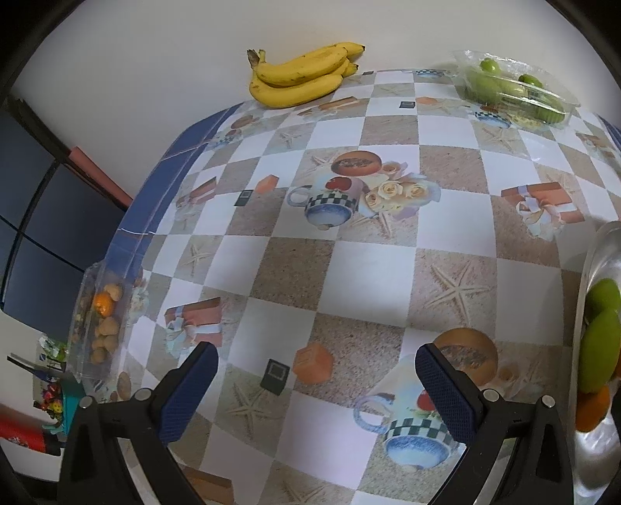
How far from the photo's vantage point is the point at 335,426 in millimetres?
137

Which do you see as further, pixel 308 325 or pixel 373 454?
pixel 308 325

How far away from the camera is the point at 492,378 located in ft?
0.37

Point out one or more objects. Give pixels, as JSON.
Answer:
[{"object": "orange", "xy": [103, 303]}, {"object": "bowl", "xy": [594, 264]}]

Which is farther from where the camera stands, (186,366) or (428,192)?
(428,192)

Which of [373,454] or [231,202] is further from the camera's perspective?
[231,202]

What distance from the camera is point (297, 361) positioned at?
16.7 cm

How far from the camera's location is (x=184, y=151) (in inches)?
17.56

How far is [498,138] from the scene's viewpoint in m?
0.17

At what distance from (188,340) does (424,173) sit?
0.925 feet

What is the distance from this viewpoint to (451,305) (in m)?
0.14

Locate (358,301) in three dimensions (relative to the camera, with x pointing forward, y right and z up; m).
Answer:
(0.170, 0.032, -0.020)

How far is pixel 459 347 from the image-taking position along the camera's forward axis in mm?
131

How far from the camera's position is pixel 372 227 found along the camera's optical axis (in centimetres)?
19.0

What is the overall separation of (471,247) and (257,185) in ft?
0.77

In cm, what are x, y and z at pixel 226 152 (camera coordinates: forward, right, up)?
(33.9, -14.6, 20.0)

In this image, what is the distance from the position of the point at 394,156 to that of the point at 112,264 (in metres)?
0.54
